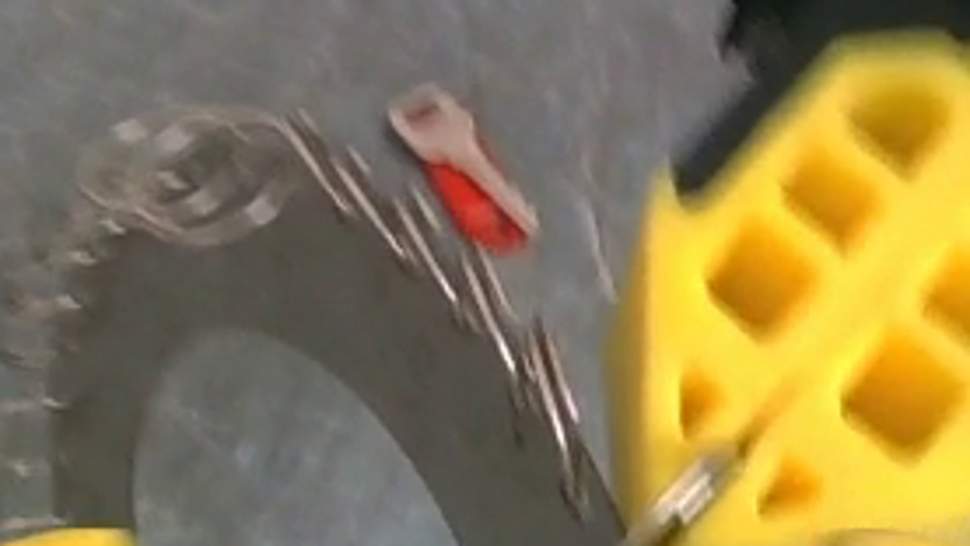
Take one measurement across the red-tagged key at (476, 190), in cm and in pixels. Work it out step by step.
Real size ≈ 5.6 cm
Endpoints: (410, 91), (517, 251)
Apparent size = √((517 - 410)² + (251 - 91)²) = 192 px
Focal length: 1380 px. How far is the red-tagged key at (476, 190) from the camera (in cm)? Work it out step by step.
Depth = focal length × real size / apparent size = 1380 × 5.6 / 192 = 40.2 cm
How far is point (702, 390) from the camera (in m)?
0.14
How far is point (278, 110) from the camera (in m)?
0.38
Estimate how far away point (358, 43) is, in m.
0.41
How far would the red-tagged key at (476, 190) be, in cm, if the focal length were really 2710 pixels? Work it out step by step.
Depth = focal length × real size / apparent size = 2710 × 5.6 / 192 = 79.0 cm
